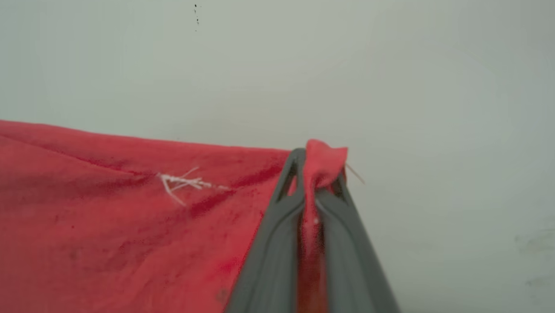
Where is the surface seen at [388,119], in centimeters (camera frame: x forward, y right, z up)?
(51.1, 19.8, 6.6)

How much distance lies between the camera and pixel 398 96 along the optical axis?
0.49 meters

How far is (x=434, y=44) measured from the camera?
441 millimetres

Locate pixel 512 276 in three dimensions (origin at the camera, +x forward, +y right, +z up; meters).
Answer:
(0.544, 0.461, -0.239)

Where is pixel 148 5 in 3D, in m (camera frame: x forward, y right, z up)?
(0.582, -0.251, 0.295)

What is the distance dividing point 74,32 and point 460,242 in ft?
3.03

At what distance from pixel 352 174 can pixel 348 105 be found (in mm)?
135

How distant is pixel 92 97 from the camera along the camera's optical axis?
722 mm

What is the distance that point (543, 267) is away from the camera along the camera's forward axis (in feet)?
1.70

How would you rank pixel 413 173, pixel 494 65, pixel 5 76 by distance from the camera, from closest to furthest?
pixel 494 65, pixel 413 173, pixel 5 76

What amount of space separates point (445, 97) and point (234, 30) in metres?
0.39

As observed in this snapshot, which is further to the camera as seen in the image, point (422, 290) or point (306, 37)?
point (422, 290)

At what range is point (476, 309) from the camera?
1.952ft

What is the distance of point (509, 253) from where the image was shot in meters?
0.53

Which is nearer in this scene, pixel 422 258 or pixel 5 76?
pixel 422 258

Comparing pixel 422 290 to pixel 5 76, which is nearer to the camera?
pixel 422 290

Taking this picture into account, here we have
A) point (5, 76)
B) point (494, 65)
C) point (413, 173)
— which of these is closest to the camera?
point (494, 65)

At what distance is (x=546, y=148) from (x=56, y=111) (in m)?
1.06

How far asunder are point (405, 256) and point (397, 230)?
65 millimetres

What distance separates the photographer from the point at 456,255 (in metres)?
0.57

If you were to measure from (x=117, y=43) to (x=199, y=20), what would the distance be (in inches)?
8.10

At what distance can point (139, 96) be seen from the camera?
2.205 feet

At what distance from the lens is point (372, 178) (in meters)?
0.56
